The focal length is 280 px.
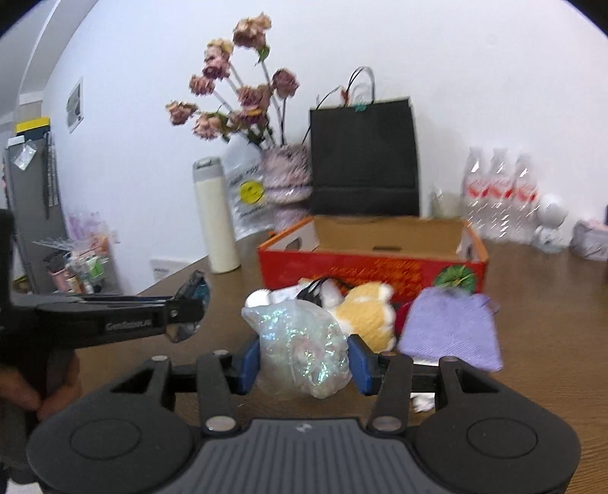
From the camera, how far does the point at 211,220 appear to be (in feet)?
1.69

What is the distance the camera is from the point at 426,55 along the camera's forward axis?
19.09 inches

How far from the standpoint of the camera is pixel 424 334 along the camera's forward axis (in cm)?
23.8

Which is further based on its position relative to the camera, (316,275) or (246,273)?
(246,273)

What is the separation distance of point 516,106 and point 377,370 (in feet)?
2.38

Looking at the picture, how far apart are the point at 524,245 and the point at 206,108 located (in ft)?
3.40

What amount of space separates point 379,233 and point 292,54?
57.6 centimetres

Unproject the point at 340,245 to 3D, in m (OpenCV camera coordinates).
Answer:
(0.076, -0.061, 0.604)

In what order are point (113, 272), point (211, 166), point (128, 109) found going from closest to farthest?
1. point (211, 166)
2. point (128, 109)
3. point (113, 272)

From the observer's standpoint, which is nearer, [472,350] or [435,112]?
[472,350]

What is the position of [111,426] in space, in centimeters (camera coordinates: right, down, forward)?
(-4.3, 3.4, 4.5)

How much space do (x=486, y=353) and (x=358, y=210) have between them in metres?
0.47

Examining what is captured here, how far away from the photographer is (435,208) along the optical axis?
0.62 meters

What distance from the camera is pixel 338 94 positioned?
59.0 cm

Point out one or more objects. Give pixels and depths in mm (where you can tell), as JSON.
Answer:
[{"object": "purple knitted pouch", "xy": [452, 327], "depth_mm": 245}, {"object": "iridescent clear plastic bag", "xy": [300, 346]}]

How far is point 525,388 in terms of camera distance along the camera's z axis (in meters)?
0.19

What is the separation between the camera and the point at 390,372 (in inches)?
3.24

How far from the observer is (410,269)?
1.117 feet
